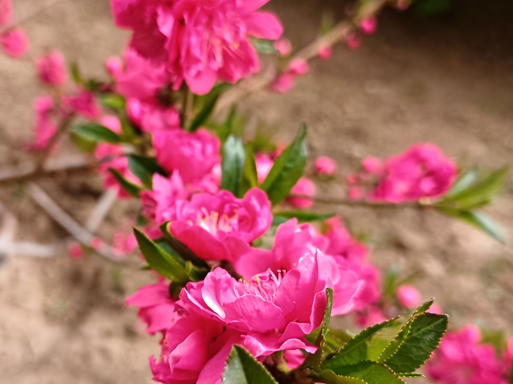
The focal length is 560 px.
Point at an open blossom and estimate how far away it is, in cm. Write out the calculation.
Location: (195, 22)
Endpoints: (111, 6), (275, 39)
Span in pixels = √((275 − 111)² + (39 − 6)²) = 167 px
Physical span ≈ 4.6 cm
Distance = focal length × physical span / span in pixels = 560 × 4.6 / 167 = 15.4 cm
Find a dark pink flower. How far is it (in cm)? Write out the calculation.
Location: (222, 223)
Endpoints: (171, 232), (272, 214)
Span in pixels = √((272 − 171)² + (232 − 214)²) = 103 px
Physical span ≈ 2.7 cm
Distance = focal length × physical span / span in pixels = 560 × 2.7 / 103 = 14.7 cm
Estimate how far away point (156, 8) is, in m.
0.152
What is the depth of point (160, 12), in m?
0.149
